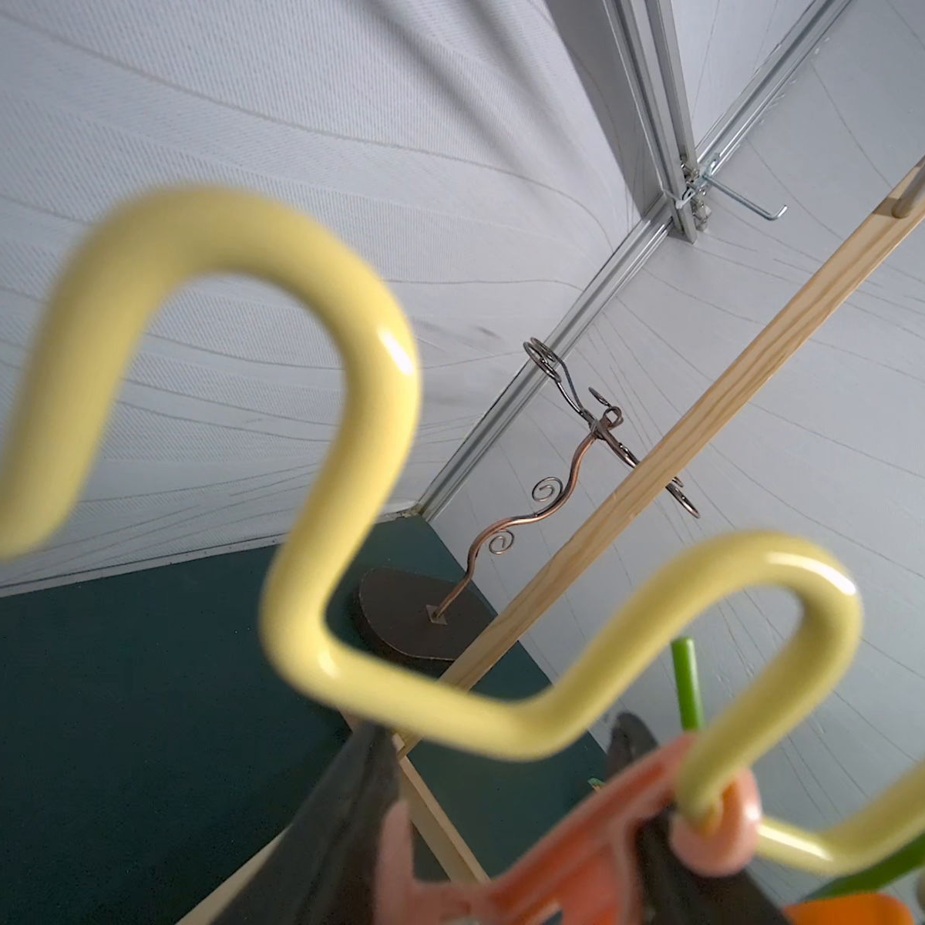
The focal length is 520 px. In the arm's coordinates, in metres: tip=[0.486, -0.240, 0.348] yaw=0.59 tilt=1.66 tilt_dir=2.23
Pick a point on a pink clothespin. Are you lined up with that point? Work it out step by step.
Pink clothespin: at (581, 841)
Going straight down, the gripper lands: below the image
Offset right in the image ≈ 0.012 m
Offset up in the image ≈ -0.015 m (measured parallel to the ground, though from here the point appears above the landing spot)
Image right, in the arm's axes = (cos(yaw), sin(yaw)) = (cos(0.59), sin(0.59)) = (0.831, 0.556)
Image up, in the arm's axes = (-sin(yaw), cos(yaw)) = (-0.556, 0.831)
Move = offset right * image right + offset up * image up = 0.012 * (0.831, 0.556) + (-0.015) * (-0.556, 0.831) = (0.018, -0.006) m
Target = tip + move = (0.486, -0.240) + (0.018, -0.006) = (0.504, -0.246) m
Distance to move = sqrt(0.018^2 + (-0.006)^2) = 0.019 m
Lined up (within 0.02 m)? 0.019 < 0.02, so yes
